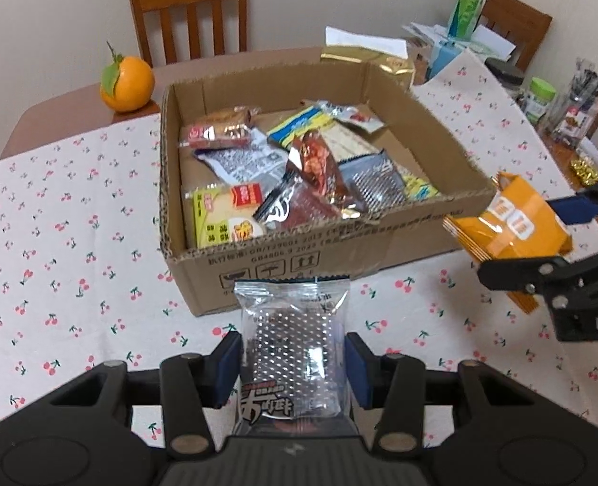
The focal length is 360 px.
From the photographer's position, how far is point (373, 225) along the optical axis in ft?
0.757

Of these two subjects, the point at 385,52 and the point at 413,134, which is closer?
the point at 413,134

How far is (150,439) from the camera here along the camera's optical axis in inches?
7.81

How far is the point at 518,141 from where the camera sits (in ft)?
1.429

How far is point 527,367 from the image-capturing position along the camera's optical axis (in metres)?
0.240

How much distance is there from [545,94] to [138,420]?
0.688 metres

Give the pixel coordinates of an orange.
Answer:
(127, 82)

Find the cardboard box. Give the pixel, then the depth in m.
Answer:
[345, 240], 0.235 m

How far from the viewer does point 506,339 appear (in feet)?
0.841

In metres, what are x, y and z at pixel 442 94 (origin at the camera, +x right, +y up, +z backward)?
(0.232, 0.241, -0.504)

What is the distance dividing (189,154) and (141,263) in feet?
0.426

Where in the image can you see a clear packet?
(293, 355)

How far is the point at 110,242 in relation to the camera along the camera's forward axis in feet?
0.974

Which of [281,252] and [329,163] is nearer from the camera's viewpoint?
[281,252]

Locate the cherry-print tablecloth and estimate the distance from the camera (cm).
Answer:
[59, 269], 27.6 cm

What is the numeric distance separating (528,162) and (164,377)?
515mm

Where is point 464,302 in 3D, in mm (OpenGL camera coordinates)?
(142, -50, -277)

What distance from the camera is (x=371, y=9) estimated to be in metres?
1.151

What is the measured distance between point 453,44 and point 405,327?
487mm

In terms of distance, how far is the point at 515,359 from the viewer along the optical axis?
0.803ft

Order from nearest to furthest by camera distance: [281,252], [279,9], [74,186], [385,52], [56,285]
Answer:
[281,252]
[56,285]
[74,186]
[385,52]
[279,9]
